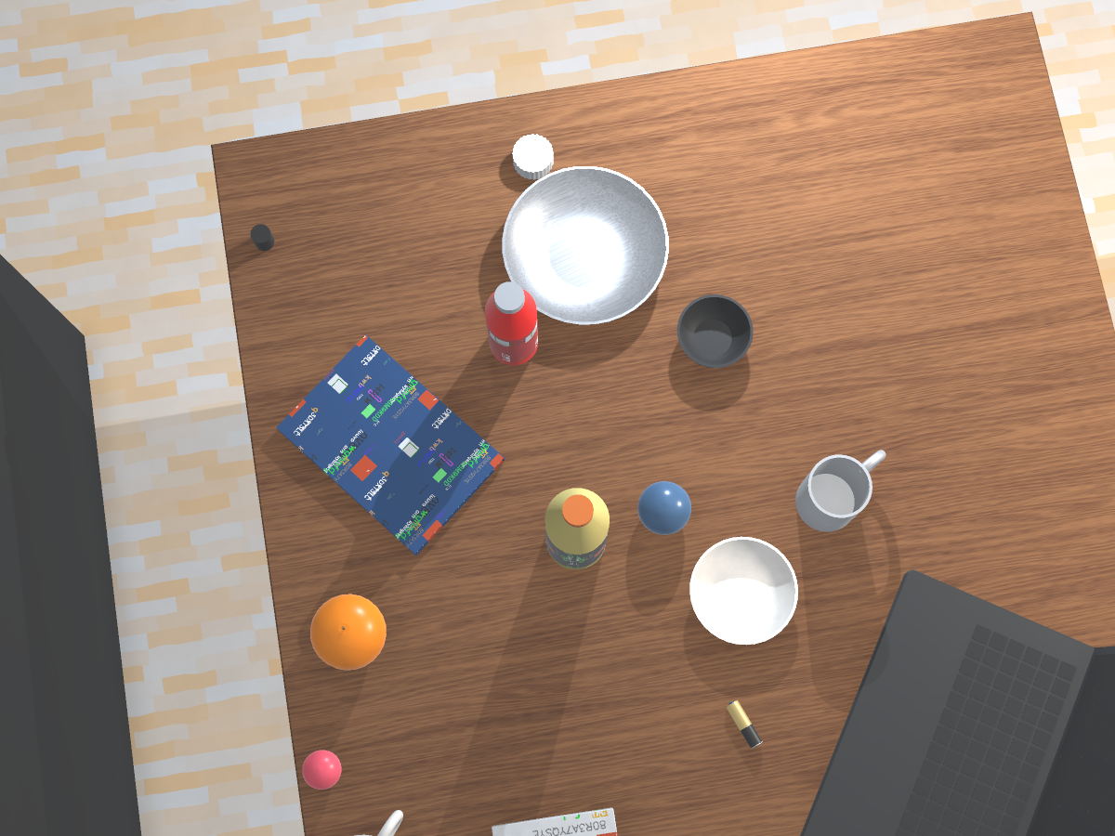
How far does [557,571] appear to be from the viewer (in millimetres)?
1761

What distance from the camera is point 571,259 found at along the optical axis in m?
1.835

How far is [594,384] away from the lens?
1807 mm

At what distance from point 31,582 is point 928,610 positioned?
41.80 inches

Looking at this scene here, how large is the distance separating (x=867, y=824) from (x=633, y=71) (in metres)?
1.321

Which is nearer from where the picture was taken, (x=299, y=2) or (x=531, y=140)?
(x=531, y=140)

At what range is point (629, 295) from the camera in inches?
71.34

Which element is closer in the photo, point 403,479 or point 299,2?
point 403,479

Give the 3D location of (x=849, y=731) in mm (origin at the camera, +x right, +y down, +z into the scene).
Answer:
(303, 325, 1712)

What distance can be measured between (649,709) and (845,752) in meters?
0.207

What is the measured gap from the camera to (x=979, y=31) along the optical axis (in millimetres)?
1900

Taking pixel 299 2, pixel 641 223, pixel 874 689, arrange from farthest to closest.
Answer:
pixel 299 2
pixel 641 223
pixel 874 689

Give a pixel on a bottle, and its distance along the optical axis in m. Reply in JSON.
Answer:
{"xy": [576, 528], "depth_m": 1.600}

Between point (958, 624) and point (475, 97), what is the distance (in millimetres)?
1227

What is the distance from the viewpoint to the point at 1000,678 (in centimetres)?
172.3

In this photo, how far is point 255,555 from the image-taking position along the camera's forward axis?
2408 millimetres

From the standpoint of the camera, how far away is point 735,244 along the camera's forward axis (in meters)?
1.843

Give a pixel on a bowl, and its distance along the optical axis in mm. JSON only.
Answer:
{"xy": [585, 244], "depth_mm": 1838}

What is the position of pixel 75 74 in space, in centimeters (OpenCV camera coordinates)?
(-75.2, -53.6, 257.7)
